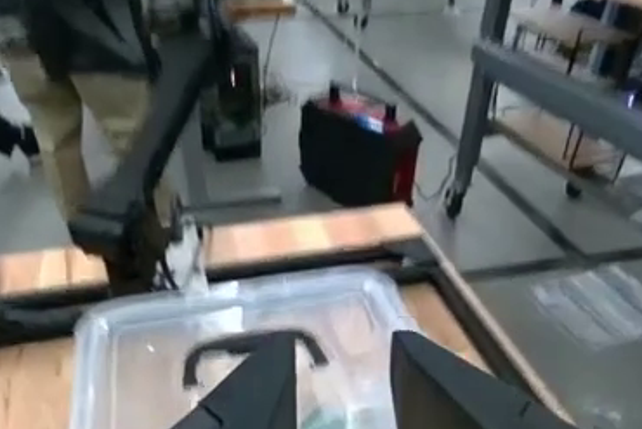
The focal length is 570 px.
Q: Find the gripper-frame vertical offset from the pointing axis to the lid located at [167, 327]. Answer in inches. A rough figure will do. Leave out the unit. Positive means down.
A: 6
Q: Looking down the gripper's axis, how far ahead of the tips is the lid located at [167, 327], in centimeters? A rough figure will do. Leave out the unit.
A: 33
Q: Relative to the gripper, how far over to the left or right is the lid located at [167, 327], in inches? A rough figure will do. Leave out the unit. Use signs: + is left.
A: 4
